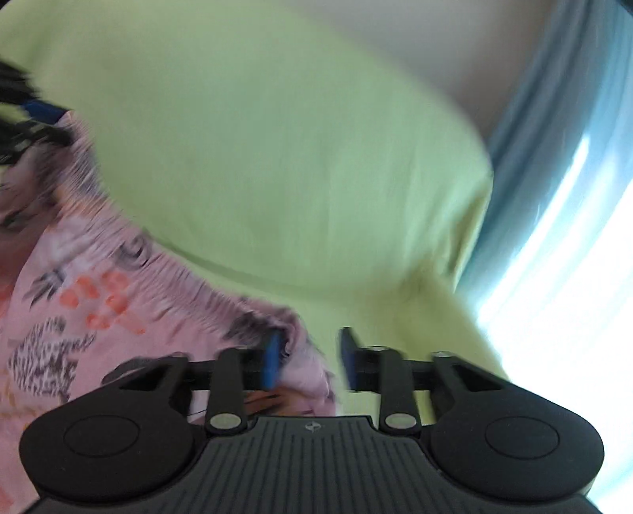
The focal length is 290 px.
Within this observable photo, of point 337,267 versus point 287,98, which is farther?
point 337,267

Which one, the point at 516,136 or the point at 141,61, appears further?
the point at 516,136

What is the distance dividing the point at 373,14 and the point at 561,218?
0.569m

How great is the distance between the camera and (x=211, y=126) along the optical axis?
34.5cm

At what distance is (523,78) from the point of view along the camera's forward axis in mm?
426

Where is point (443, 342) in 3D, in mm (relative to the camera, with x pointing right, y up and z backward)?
(218, -126, -444)

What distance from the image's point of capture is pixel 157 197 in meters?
0.375

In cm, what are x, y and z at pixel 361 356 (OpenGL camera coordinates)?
(1.7, -3.1, -9.8)

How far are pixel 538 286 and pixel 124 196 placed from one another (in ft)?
2.495

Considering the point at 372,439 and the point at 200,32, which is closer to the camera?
the point at 372,439

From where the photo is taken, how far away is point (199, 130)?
34.3 centimetres

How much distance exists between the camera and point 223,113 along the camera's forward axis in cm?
34.0

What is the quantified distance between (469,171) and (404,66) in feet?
0.900

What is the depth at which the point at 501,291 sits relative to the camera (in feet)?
1.787

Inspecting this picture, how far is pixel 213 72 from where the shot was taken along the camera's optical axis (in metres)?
0.309

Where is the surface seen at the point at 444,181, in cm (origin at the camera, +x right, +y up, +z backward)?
(23.7, 15.0, -47.4)

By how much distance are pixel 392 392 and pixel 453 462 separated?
29 mm

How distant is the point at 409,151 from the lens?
431mm

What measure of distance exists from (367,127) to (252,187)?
19.0 cm

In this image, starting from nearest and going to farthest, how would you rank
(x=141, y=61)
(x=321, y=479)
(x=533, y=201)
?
(x=321, y=479) < (x=141, y=61) < (x=533, y=201)

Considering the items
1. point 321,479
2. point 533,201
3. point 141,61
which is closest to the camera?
point 321,479

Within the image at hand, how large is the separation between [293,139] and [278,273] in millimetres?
216

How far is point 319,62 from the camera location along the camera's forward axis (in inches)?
13.32
